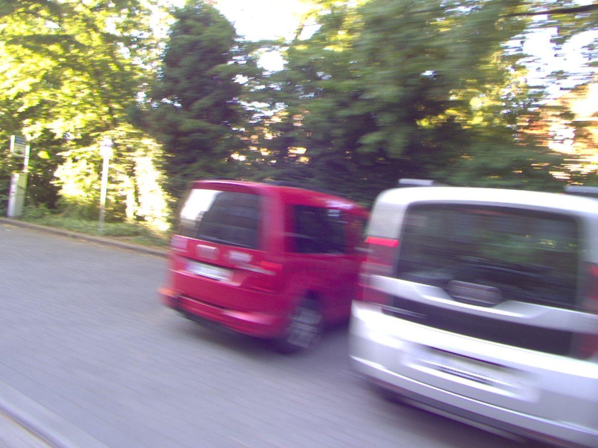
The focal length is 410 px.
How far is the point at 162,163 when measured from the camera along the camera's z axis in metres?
11.9

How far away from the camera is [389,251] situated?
3256mm

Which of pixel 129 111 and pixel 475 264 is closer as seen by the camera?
pixel 475 264

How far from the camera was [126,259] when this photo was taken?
9882mm

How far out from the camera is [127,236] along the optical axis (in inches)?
537

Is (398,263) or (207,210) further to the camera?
(207,210)

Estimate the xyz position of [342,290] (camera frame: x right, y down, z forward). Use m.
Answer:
(0.55, 0.80, 5.18)

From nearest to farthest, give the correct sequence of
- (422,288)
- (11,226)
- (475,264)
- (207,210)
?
(422,288)
(475,264)
(207,210)
(11,226)

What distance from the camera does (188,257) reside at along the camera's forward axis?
15.2ft

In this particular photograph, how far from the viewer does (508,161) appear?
24.6 feet

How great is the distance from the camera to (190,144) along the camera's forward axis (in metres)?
11.5

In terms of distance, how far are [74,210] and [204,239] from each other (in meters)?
13.5

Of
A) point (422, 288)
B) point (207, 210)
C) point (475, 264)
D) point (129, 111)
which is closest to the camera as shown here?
point (422, 288)

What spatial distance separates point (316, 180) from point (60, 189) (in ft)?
44.8

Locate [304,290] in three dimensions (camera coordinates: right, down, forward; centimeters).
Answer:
(6, 70, 447)

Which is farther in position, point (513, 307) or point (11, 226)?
point (11, 226)

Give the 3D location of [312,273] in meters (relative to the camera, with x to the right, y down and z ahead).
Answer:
(0.15, 0.53, 4.59)

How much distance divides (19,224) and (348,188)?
1201 cm

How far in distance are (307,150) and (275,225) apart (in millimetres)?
5830

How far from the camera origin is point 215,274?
13.8 ft

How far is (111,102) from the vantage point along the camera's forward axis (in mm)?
12170

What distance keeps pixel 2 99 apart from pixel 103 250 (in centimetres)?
767

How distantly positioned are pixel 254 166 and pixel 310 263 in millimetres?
6621
